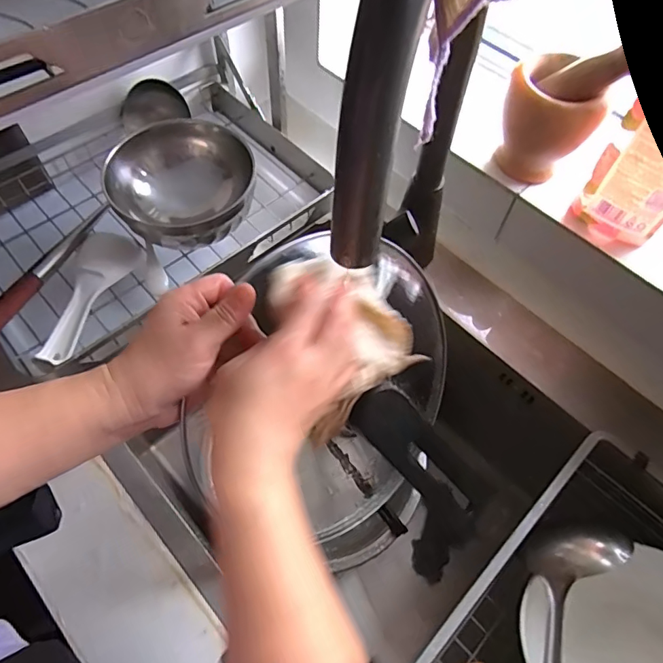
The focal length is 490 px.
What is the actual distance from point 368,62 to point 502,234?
0.468m

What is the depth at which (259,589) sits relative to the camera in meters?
0.235

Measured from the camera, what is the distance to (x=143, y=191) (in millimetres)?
519

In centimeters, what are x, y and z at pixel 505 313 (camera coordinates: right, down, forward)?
(20.7, -2.1, 58.2)

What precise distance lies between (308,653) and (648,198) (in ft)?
1.616

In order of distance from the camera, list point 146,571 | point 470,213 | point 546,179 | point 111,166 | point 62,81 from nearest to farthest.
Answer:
point 62,81
point 146,571
point 111,166
point 546,179
point 470,213

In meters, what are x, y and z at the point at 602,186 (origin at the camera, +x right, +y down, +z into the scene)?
(0.276, -0.148, 0.498)

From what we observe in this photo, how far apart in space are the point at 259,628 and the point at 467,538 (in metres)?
0.489

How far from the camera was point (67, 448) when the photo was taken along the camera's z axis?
0.296 m

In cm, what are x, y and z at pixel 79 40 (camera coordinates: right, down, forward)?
(-14.3, -16.5, 27.7)

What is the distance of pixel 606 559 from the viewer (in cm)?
46.2

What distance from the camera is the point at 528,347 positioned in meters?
0.562

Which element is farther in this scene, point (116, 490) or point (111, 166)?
point (111, 166)

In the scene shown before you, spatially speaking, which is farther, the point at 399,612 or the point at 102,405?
the point at 399,612

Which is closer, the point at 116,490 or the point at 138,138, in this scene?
the point at 116,490

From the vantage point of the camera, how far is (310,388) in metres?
0.300

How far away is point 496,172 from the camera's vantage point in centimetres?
57.5

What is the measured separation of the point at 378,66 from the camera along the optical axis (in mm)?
200

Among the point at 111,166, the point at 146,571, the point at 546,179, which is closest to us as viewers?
the point at 146,571

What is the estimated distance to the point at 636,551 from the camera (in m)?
0.478

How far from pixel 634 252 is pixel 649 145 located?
12.1 centimetres

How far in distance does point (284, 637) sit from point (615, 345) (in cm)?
49.0

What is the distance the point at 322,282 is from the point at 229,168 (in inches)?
10.01
